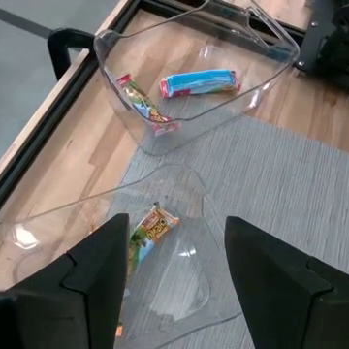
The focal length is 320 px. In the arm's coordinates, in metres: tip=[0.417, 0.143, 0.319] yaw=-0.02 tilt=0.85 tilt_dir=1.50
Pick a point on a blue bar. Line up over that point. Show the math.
Blue bar: pixel (200, 82)
Where the gripper would land: (149, 317)
Error right in the image ≈ 0.078 m
Error up in the image ≈ 0.341 m
Image right, in the arm's axes = (cos(yaw), sin(yaw)) = (cos(-0.02), sin(-0.02)) = (1.000, -0.020)
Image up, in the arm's axes = (-sin(yaw), cos(yaw)) = (0.020, 1.000)
Move = error right × image right + error up × image up = 0.078 × (1.000, -0.020) + 0.341 × (0.020, 1.000) = (0.085, 0.339) m
Goal = tip + move = (0.417, 0.143) + (0.085, 0.339) = (0.502, 0.482) m
Length of the move = √(0.085² + 0.339²) = 0.349 m
Lined up before the move (within 0.02 m)? 0.349 ≥ 0.02, so no
